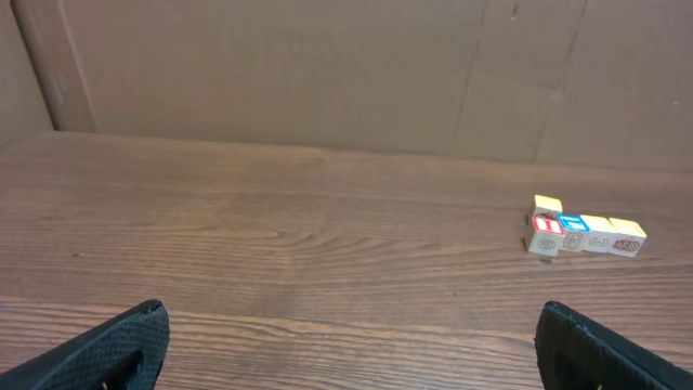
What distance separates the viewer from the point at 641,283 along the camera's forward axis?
0.35m

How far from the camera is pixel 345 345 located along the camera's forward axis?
0.28 metres

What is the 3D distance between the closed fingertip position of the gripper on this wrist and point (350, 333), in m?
0.20

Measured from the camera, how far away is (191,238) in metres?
0.38

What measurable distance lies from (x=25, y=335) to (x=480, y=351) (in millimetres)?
352

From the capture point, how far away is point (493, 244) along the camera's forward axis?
0.40 metres

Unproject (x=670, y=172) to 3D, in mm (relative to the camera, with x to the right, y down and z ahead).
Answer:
(552, -40, 596)

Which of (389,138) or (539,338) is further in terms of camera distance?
(389,138)

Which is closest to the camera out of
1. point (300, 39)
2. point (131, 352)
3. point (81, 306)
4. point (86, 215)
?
point (131, 352)

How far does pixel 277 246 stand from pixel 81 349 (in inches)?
12.23

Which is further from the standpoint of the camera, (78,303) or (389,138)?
(389,138)

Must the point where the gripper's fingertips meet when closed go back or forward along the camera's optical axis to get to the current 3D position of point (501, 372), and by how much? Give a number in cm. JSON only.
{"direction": "forward", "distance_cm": 16.5}

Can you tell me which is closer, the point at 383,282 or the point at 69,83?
the point at 383,282

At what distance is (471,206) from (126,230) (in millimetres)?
417

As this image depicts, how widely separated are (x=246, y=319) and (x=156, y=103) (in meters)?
0.49

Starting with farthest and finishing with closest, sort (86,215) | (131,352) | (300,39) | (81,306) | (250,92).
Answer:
(250,92)
(300,39)
(86,215)
(81,306)
(131,352)

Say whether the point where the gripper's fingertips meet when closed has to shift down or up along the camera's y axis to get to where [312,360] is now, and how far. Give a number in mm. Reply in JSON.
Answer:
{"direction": "down", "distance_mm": 89}

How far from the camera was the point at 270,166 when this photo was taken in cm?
53.9

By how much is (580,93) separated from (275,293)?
0.56 metres

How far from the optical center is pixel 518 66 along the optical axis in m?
0.54

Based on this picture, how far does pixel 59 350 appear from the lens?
0.06 meters

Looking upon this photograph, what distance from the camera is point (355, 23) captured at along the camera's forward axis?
0.52m

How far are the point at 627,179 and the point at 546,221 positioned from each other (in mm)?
298

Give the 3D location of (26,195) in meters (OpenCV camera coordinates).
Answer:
(-0.405, -0.001, 0.437)

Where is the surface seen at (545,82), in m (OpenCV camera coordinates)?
(0.313, -0.180, 0.555)

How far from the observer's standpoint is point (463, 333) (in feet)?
0.95

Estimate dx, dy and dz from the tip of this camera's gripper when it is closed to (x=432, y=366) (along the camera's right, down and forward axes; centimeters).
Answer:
(6.4, 9.4, 16.7)
